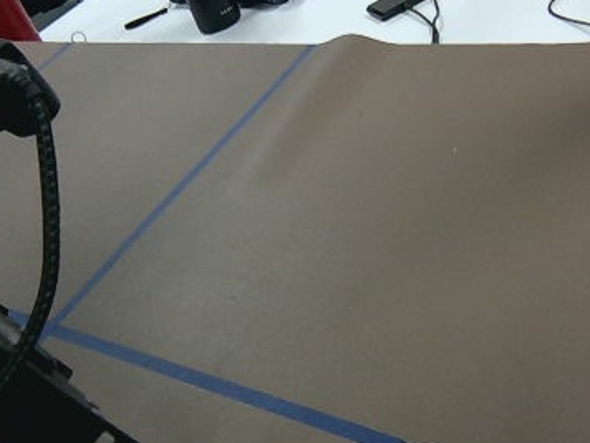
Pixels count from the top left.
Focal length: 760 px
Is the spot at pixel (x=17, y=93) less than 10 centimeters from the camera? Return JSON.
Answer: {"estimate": false}
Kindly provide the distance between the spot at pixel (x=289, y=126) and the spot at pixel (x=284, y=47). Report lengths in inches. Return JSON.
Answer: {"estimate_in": 5.3}
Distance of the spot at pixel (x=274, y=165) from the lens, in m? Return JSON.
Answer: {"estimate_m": 0.614}
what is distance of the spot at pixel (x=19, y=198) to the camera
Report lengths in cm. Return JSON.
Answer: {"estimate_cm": 70.7}
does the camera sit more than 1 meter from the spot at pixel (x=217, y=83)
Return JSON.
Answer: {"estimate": false}
